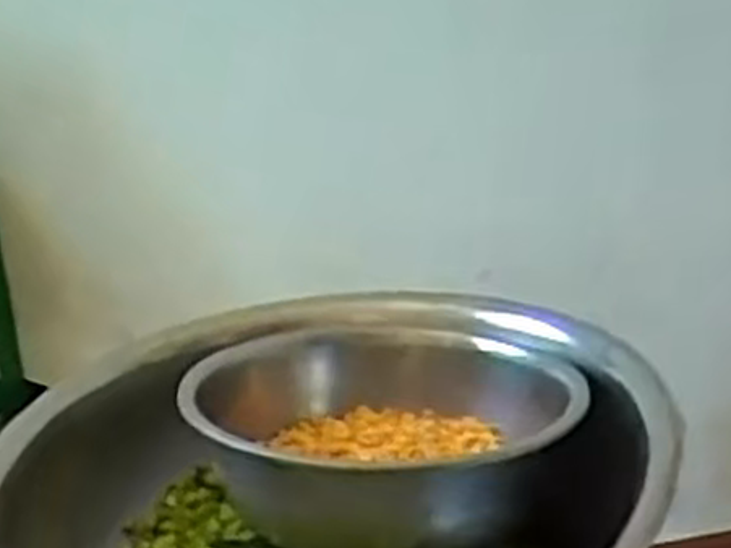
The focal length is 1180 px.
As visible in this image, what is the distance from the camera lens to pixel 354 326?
2.646 feet

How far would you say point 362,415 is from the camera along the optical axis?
763mm

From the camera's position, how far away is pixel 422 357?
797 millimetres

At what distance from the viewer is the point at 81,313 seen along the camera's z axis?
4.522 feet

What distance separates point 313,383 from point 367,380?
38 millimetres

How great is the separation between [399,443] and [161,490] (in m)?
0.172

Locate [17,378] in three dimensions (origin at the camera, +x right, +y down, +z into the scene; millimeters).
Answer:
(-451, 136, 1480)

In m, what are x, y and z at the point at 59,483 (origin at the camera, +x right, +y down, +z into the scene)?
(-0.202, 0.139, 0.757)

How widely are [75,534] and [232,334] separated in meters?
0.173

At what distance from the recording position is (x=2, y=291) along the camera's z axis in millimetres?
1411

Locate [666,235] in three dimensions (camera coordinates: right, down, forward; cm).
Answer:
(19.6, -2.5, 83.1)

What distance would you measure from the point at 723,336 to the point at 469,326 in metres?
0.234

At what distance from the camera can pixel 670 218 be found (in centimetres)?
81.4

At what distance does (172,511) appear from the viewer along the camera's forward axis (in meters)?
0.746

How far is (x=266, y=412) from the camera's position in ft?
2.557

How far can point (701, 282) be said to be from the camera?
872mm
